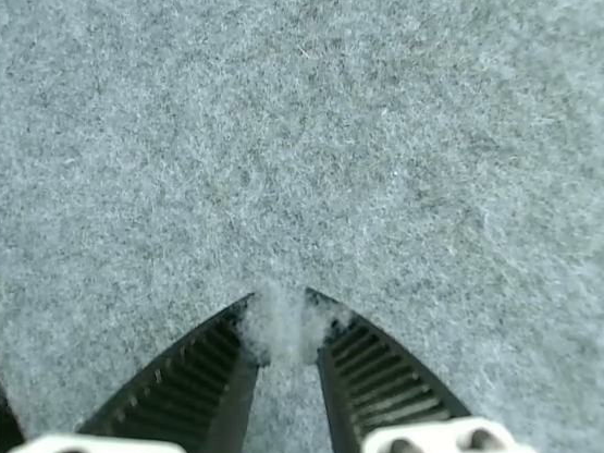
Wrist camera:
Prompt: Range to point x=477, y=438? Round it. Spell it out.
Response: eight centimetres

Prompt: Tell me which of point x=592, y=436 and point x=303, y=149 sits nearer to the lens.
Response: point x=592, y=436

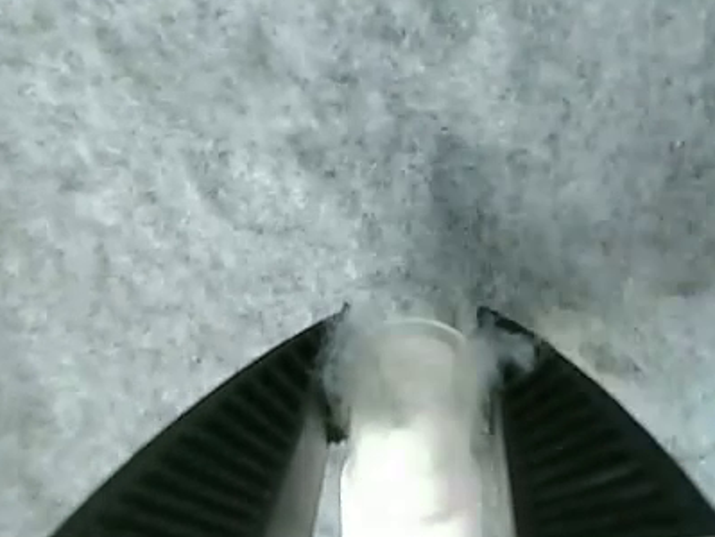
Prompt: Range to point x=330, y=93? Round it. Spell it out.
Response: twelve centimetres

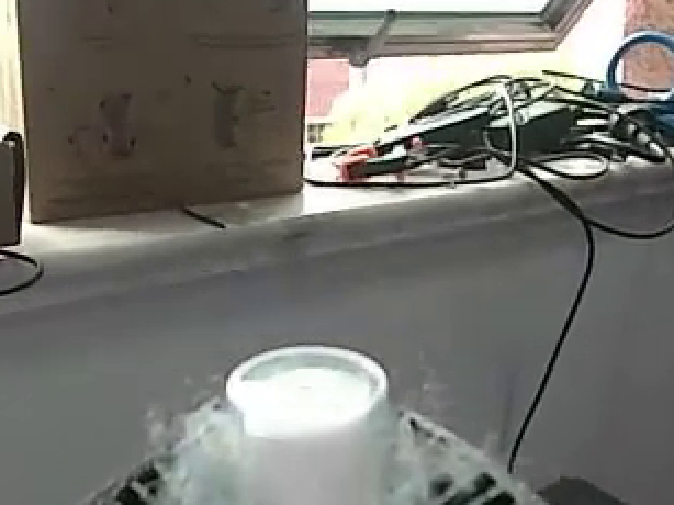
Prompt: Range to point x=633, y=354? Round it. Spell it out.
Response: eighty-six centimetres

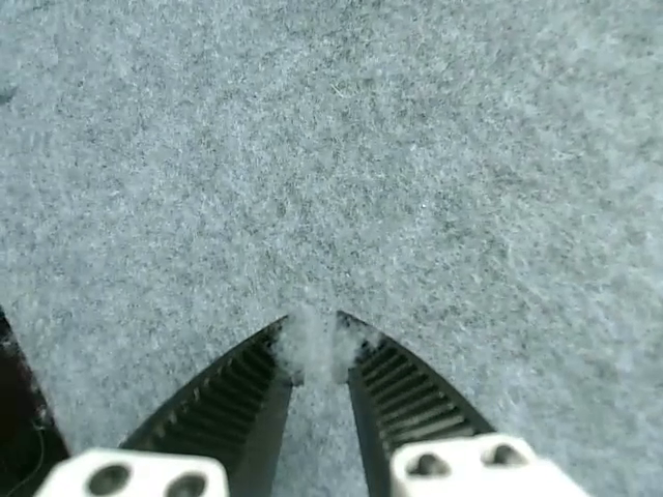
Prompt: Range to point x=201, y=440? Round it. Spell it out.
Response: nine centimetres

